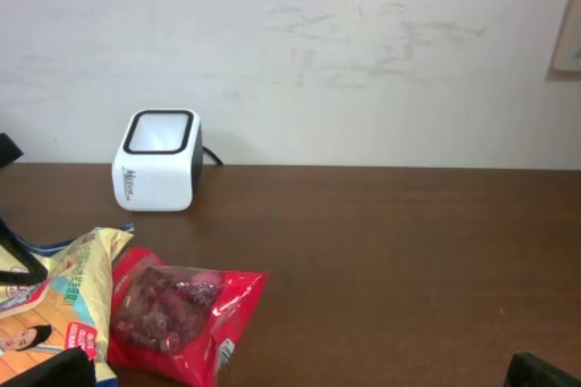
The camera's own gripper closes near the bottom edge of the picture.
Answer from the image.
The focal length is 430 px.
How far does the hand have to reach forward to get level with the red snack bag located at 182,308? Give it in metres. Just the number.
0.172
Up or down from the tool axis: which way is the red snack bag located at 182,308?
down
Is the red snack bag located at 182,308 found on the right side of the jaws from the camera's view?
no
